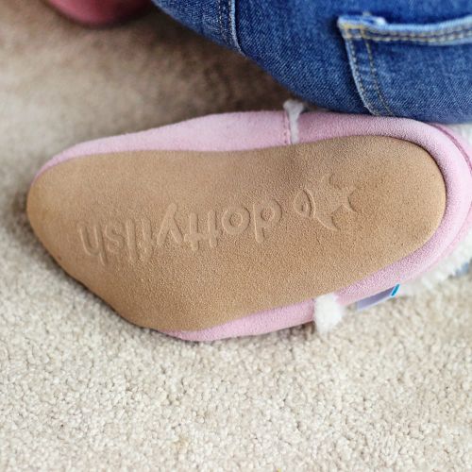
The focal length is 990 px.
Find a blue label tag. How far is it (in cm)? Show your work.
Position in the image: (377, 298)
Opposite edges: (356, 308), (399, 287)
Apparent span = sqrt((399 - 356)^2 + (308 - 287)^2) = 48 px
Real span: about 1.7 cm
Distance from the camera = focal length * real span / apparent span = 990 * 1.7 / 48 = 35.1 cm
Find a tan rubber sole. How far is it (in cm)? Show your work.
Position in the image: (234, 224)
Opposite edges: (42, 241), (444, 204)
Apparent span = sqrt((444 - 42)^2 + (241 - 204)^2) = 404 px
Real span: about 13.6 cm
Distance from the camera = focal length * real span / apparent span = 990 * 13.6 / 404 = 33.3 cm
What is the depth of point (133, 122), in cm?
38.9
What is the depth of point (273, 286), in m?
0.33
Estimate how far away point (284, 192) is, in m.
0.33
